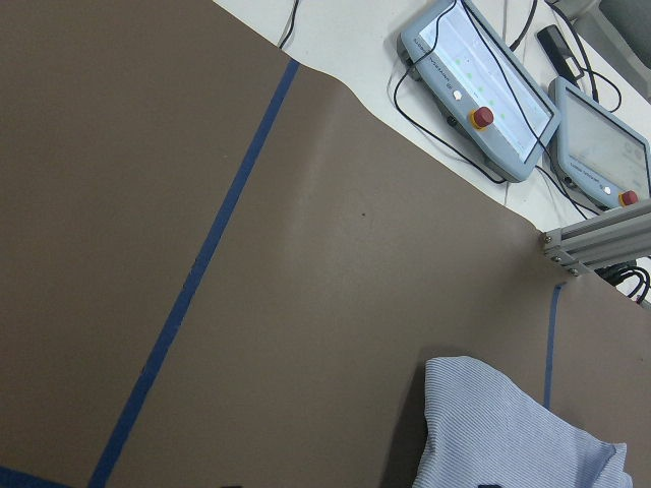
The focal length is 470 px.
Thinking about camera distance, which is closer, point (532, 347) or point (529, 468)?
point (529, 468)

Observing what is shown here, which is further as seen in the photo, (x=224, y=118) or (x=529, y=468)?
(x=529, y=468)

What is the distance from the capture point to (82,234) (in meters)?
0.324

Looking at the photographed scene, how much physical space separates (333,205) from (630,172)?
0.779 meters

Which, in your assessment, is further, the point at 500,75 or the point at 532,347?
the point at 500,75

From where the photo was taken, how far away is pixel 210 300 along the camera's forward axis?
356mm

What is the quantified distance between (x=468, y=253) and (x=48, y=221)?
39.5 cm

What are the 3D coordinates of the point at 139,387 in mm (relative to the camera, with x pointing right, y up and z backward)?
(-124, -94, -315)

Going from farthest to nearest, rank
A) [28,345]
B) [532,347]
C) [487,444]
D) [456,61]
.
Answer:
[456,61]
[532,347]
[487,444]
[28,345]

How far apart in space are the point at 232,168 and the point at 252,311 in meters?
0.122

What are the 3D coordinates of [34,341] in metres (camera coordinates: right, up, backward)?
(-0.181, -0.059, -0.293)

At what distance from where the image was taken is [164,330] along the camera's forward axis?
33.3cm

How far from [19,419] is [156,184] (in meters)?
0.178

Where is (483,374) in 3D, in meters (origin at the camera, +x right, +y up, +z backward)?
(0.158, -0.129, -0.475)

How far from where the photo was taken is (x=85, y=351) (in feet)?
1.003

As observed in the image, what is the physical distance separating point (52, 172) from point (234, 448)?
231 mm

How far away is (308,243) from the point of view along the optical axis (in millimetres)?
415

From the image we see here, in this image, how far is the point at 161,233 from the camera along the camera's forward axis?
0.352m

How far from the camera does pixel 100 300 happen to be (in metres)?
0.318

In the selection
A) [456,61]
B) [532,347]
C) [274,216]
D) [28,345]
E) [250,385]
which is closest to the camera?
[28,345]

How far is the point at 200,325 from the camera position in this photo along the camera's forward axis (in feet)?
1.140

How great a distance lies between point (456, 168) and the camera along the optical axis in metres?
0.713

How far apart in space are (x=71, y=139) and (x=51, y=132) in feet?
0.044
